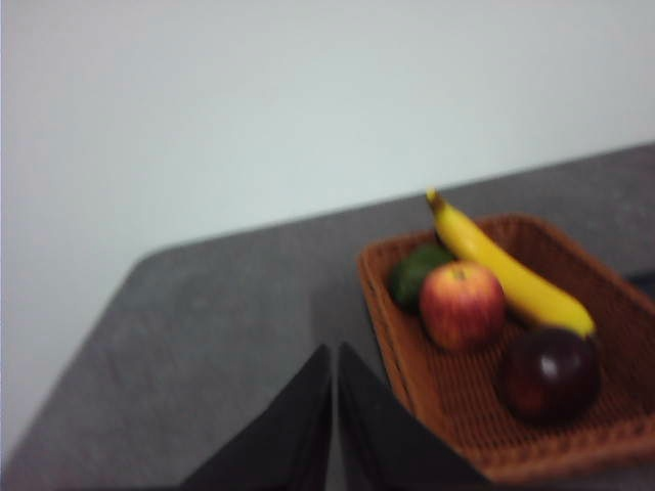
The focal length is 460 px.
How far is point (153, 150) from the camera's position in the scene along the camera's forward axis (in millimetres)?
688

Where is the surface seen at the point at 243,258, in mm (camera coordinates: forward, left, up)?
(674, 134, -18)

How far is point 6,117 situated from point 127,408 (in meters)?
0.469

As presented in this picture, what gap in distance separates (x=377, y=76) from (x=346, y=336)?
40.4cm

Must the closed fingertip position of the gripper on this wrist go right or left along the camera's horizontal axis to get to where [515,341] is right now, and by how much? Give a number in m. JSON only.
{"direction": "right", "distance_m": 0.121}

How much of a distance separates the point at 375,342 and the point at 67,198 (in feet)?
1.757

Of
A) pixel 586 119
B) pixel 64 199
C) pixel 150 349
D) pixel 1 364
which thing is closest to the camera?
pixel 150 349

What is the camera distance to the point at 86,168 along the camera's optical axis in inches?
27.02

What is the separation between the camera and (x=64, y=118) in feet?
2.137

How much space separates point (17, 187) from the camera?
26.98 inches

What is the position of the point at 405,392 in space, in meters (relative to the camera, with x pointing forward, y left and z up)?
(0.300, -0.045, -0.094)

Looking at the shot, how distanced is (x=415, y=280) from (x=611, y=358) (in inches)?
6.39

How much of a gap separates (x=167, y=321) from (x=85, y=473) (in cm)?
20.6

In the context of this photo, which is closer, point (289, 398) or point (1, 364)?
point (289, 398)

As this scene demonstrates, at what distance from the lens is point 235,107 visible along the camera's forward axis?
67.4cm

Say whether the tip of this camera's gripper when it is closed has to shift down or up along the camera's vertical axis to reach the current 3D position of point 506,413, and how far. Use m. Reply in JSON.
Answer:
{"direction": "down", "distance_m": 0.090}

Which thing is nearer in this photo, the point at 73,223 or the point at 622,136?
the point at 73,223

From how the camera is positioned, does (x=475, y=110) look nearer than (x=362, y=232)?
No

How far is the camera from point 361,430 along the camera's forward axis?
0.083 metres

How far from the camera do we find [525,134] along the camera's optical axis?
29.67 inches

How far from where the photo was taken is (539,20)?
2.218 feet

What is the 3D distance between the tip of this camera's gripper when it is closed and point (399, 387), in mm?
192

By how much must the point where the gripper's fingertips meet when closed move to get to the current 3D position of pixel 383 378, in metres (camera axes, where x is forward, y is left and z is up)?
(0.277, -0.040, -0.085)

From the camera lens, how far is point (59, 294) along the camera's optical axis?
771 mm

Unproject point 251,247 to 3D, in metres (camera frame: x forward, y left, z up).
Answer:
(0.706, 0.128, -0.001)

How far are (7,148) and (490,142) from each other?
0.721 m

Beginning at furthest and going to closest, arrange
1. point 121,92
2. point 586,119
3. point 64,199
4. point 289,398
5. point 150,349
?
point 586,119 → point 64,199 → point 121,92 → point 150,349 → point 289,398
